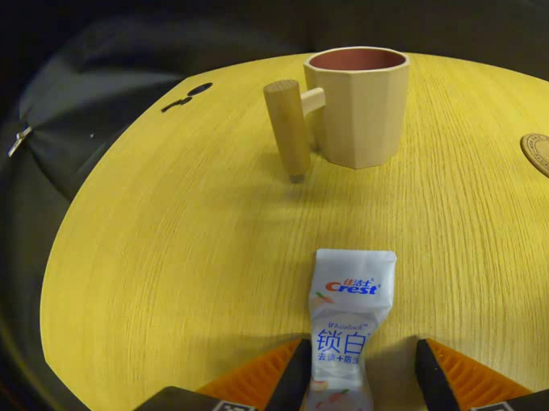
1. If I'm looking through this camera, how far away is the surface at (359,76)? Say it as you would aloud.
thirteen centimetres
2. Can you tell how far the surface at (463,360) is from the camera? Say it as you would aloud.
seven centimetres
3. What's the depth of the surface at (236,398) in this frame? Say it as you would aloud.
seven centimetres
